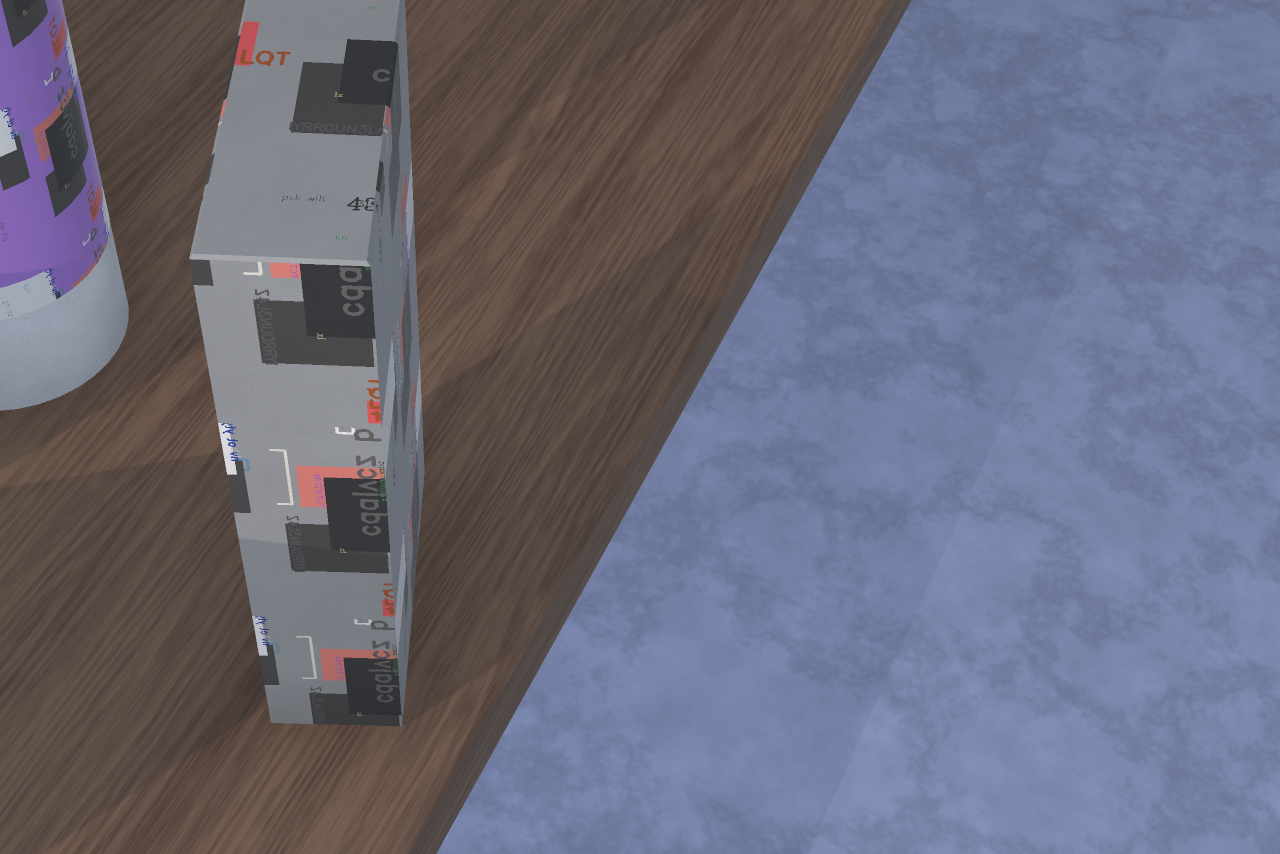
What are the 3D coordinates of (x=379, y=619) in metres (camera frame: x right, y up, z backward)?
(-0.067, -0.049, -0.459)

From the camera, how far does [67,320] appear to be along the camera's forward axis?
0.551m

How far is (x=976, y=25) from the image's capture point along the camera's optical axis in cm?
226.5

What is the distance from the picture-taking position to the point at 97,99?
662 mm

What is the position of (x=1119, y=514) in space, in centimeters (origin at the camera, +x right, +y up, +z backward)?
(47.5, -8.7, -176.7)

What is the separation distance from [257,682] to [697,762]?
1085 mm

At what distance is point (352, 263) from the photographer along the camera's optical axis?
361 millimetres

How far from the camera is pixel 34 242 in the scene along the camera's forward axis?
52.1 cm

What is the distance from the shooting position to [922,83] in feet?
7.161

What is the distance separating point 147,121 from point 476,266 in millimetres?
141

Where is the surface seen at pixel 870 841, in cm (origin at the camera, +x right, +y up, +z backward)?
(19.6, -35.3, -151.9)

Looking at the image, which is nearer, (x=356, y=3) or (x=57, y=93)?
(x=356, y=3)

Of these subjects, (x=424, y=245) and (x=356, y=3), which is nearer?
(x=356, y=3)

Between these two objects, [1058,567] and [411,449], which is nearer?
[411,449]

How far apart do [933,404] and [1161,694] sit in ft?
1.256

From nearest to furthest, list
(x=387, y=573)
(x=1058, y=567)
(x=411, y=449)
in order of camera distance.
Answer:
1. (x=387, y=573)
2. (x=411, y=449)
3. (x=1058, y=567)

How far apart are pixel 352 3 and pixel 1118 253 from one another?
1.709 meters

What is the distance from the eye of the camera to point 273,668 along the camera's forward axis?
47.6 centimetres

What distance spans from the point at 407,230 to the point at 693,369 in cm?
17.8

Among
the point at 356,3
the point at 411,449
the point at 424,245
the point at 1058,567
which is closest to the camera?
the point at 356,3

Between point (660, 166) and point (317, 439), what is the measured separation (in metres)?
0.285

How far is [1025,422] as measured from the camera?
6.027ft

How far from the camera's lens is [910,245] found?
1.996m
